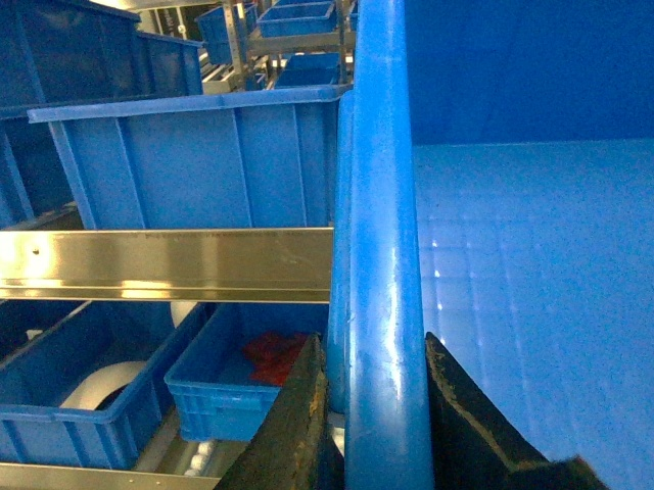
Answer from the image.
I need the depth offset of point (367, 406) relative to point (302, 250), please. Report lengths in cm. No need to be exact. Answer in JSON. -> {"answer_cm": -41}
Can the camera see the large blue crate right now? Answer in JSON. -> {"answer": true}
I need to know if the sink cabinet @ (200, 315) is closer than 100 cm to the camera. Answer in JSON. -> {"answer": null}
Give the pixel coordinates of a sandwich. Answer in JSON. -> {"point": null}
